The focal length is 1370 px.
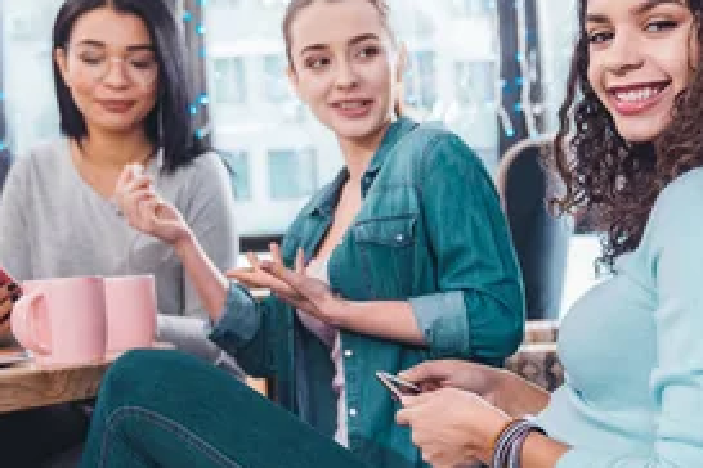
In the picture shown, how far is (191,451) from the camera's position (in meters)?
1.36

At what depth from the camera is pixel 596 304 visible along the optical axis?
1176 millimetres

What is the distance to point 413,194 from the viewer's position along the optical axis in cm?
194

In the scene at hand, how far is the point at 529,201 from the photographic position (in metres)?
3.60

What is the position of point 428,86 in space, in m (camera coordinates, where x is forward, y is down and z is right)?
(5.81, -0.63, 0.33)

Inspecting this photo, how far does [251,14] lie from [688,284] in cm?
515

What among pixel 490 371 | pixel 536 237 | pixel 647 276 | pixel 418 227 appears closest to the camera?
pixel 647 276

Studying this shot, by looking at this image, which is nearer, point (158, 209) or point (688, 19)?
point (688, 19)

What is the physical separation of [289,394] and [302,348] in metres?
0.08

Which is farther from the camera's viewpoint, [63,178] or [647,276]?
[63,178]

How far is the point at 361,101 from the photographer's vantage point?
81.4 inches

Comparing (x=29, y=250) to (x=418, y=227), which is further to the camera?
(x=29, y=250)

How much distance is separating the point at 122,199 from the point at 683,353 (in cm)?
110

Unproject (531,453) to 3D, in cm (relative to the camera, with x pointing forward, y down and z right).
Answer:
(114, 18, 15)

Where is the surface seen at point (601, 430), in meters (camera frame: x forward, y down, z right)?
(1.19, 0.17, 0.22)

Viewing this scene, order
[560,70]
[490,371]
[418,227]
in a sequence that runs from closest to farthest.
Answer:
[490,371], [418,227], [560,70]

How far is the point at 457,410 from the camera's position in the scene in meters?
1.22

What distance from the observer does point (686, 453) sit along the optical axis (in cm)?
96

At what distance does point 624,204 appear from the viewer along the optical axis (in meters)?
1.40

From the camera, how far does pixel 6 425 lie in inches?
82.4

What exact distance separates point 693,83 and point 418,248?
794mm

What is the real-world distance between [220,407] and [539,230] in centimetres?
232

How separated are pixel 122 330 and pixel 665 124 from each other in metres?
0.81
